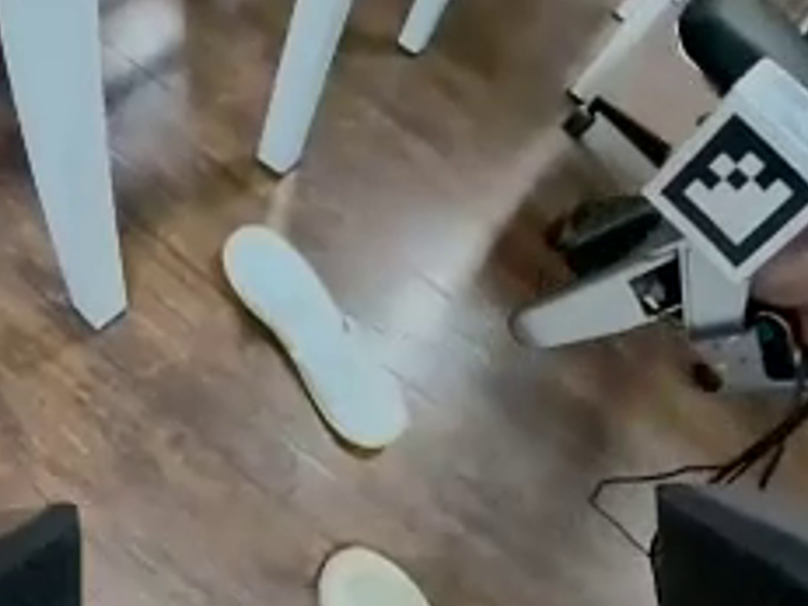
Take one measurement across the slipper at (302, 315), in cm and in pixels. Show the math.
True size ≈ 37.9 cm
Opposite edges: (241, 230), (394, 443)
Size in pixels = √((394 - 241)² + (443 - 230)²) = 262 px
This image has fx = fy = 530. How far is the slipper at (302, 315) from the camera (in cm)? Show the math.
Distance from the camera = focal length × true size / size in pixels = 530 × 37.9 / 262 = 76.7 cm
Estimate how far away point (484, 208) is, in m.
1.02
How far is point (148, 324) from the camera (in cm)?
69.7
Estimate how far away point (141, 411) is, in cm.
63.2
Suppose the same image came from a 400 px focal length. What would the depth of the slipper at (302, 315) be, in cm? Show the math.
Distance from the camera = focal length × true size / size in pixels = 400 × 37.9 / 262 = 57.9 cm
